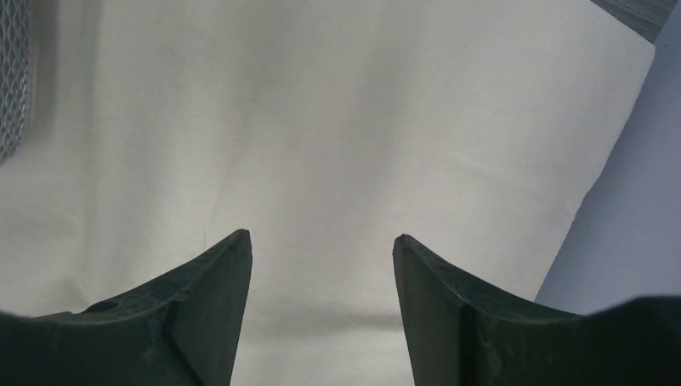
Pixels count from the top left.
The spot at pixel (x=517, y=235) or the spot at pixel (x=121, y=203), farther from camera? the spot at pixel (x=517, y=235)
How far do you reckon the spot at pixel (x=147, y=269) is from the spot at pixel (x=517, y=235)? approximately 12.0 in
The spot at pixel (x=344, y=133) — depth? approximately 9.9 in
